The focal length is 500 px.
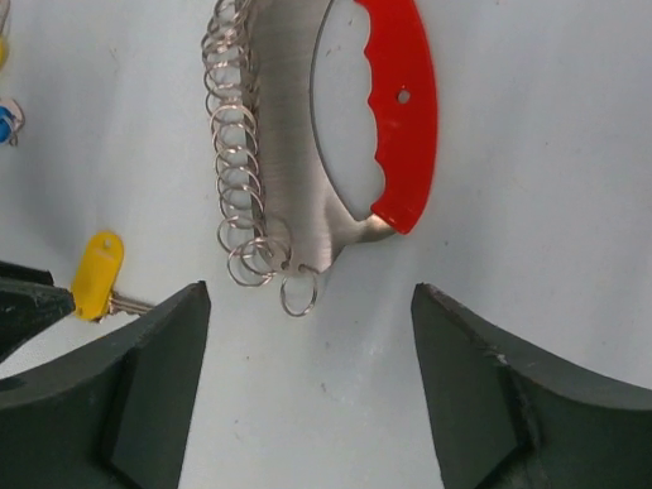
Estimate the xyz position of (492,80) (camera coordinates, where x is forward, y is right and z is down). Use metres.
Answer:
(0.206, 0.069, -0.068)

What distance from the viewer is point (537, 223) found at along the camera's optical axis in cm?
20.4

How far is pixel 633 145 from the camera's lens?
194mm

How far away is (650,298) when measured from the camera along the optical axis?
0.638 ft

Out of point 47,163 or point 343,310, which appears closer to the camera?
point 343,310

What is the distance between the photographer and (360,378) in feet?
0.742

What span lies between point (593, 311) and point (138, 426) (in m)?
0.180

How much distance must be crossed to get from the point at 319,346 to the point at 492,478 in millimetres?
150

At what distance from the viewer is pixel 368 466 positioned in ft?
0.746

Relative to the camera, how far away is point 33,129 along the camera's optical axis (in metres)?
0.270

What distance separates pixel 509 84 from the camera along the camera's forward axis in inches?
8.04

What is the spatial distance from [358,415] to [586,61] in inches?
7.01

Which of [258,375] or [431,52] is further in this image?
[258,375]

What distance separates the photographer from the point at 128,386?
8.5 centimetres

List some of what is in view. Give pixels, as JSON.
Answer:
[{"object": "keyring", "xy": [281, 84]}]

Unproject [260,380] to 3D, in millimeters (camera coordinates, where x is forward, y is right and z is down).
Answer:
(239, -32, 66)

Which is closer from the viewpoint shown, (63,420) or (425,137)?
(63,420)

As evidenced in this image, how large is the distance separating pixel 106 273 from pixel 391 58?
7.01 inches
